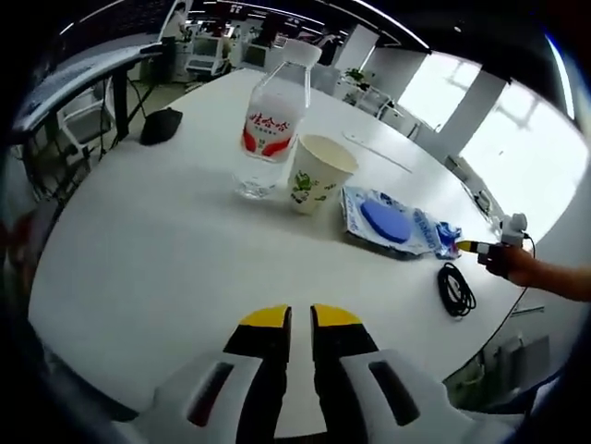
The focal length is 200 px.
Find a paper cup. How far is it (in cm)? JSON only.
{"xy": [323, 164], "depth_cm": 18.0}
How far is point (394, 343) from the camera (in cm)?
17.0
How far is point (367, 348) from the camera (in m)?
0.053
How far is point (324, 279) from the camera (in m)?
0.194
